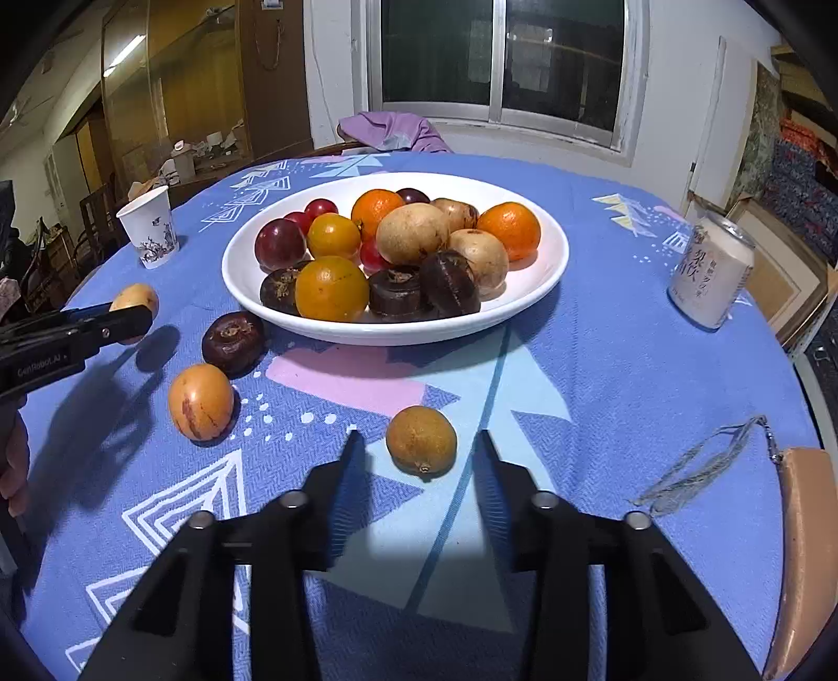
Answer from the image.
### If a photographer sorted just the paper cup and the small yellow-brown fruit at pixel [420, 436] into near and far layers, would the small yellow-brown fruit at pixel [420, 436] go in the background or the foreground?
the foreground

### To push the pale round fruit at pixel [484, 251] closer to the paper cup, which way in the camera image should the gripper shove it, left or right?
left

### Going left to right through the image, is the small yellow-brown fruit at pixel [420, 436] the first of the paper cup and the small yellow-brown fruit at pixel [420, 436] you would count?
no

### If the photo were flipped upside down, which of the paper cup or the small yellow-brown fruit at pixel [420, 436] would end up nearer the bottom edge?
the paper cup

